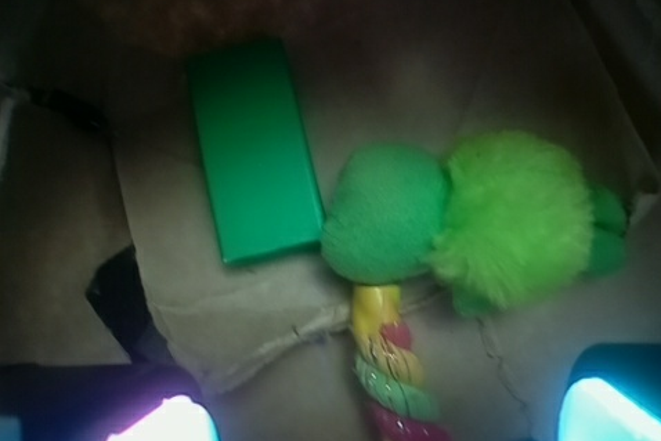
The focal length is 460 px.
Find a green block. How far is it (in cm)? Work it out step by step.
Pixel: (266, 201)
Edges: (231, 48), (277, 254)
Size in pixels = √((277 − 231)² + (254 − 48)²) = 211 px
Physical size ≈ 6.3 cm
Distance from the camera = focal length × physical size ÷ size in pixels = 460 × 6.3 ÷ 211 = 13.7 cm
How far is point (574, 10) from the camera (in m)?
0.13
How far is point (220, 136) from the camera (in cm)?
13.0
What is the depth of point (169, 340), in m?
0.13
